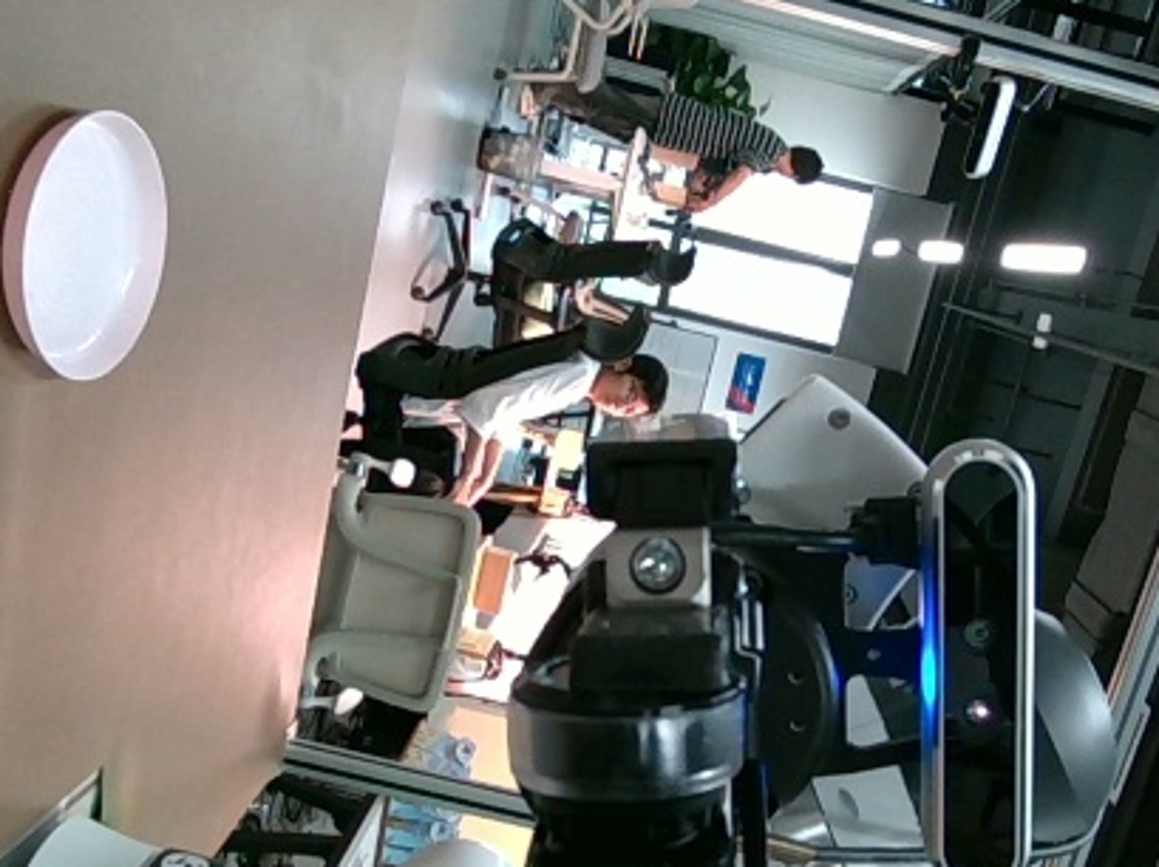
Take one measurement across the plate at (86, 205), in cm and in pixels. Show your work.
Real span: about 18.3 cm
Edge pixels: (85, 114), (85, 378)
Span in the image = 378 - 114 = 264 px
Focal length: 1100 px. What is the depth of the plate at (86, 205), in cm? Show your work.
Distance from the camera = focal length * real span / span in the image = 1100 * 18.3 / 264 = 76.2 cm
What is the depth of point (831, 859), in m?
0.391
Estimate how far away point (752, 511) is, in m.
0.351
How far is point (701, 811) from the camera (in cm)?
24.8
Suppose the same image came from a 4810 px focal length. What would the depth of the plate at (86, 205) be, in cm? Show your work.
Distance from the camera = focal length * real span / span in the image = 4810 * 18.3 / 264 = 333.4 cm
